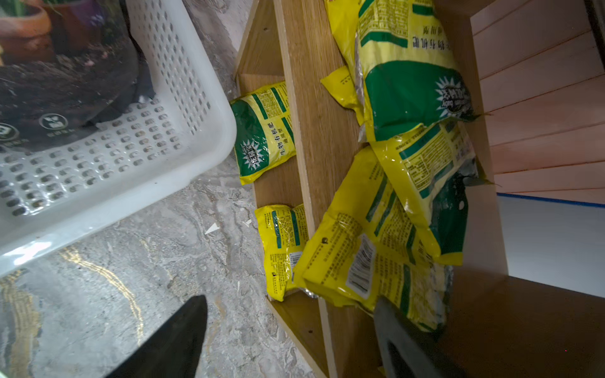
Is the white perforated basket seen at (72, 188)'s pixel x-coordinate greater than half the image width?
no

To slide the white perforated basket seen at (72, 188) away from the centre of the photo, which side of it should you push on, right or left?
right

